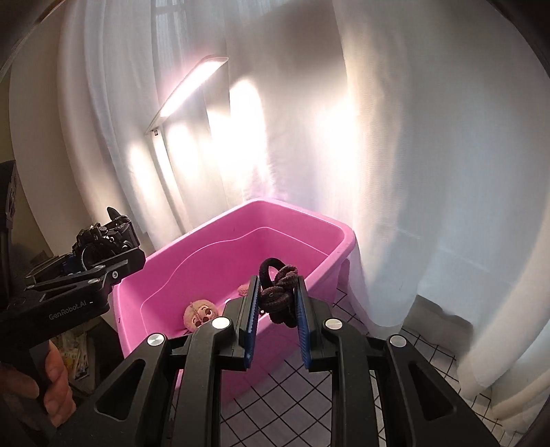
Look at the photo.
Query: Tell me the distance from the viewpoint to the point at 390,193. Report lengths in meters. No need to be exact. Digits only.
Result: 0.18
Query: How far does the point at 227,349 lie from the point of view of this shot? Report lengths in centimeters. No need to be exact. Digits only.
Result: 7
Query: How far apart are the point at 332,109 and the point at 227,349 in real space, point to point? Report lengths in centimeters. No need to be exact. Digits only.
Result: 33
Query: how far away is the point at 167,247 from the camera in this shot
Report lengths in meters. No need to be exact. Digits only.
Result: 0.35
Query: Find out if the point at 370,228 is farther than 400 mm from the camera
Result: no
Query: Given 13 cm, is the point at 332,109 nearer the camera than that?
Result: no
